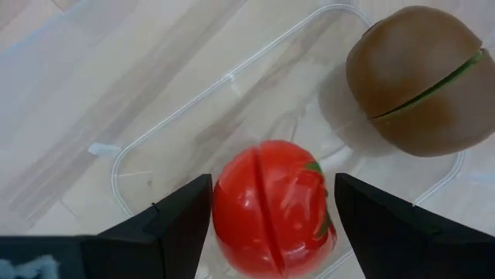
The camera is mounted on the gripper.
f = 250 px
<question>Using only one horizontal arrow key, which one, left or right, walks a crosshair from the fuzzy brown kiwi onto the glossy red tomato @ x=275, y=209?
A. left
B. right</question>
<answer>A</answer>
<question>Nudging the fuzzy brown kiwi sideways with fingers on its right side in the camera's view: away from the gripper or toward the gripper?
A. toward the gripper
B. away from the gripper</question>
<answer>A</answer>
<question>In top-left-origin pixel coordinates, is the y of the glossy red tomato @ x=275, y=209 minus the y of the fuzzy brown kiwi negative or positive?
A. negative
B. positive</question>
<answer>B</answer>
